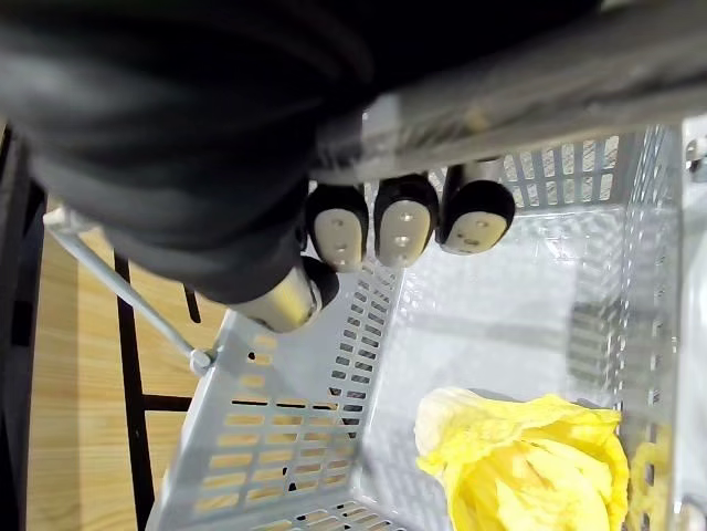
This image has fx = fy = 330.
Q: Find the depth of the spot at (x=602, y=387). In centimeters, please.
A: 23.2 cm.
Q: what is distance of the spot at (x=350, y=284) to the camera
In centimeters, please.
A: 29.6 cm.
Q: How far away does the spot at (x=310, y=465) sit from the point where this was shot (centimeters)?
A: 27.3 cm.
